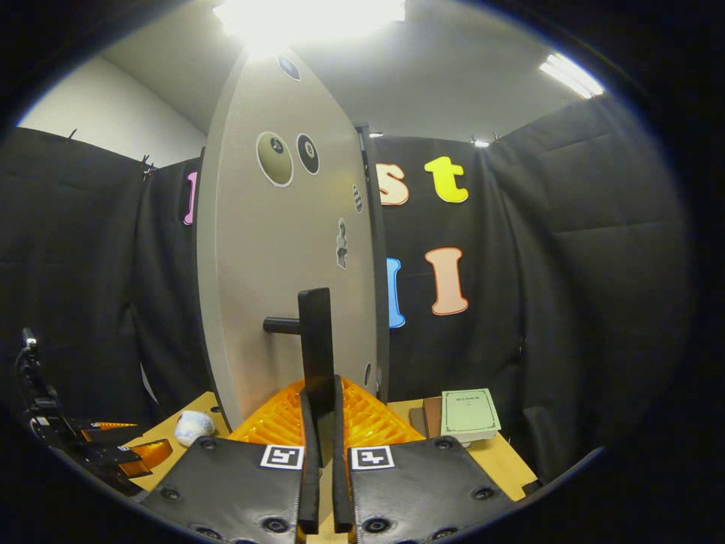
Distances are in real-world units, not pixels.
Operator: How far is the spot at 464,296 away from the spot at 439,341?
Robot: The distance of the spot at 464,296 from the spot at 439,341 is about 94 mm.
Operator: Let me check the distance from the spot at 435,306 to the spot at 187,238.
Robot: The distance separating the spot at 435,306 and the spot at 187,238 is roughly 542 mm.
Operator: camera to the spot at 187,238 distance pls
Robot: The spot at 187,238 lies at roughly 441 mm from the camera.
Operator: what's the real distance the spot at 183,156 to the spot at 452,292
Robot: The real-world distance between the spot at 183,156 and the spot at 452,292 is approximately 1117 mm.
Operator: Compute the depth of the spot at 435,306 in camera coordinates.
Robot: The spot at 435,306 sits 378 mm from the camera.
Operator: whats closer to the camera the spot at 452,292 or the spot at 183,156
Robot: Of the spot at 452,292 and the spot at 183,156, the shallower in depth is the spot at 452,292.
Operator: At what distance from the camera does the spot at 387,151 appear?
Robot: The range from the camera to the spot at 387,151 is 403 mm.
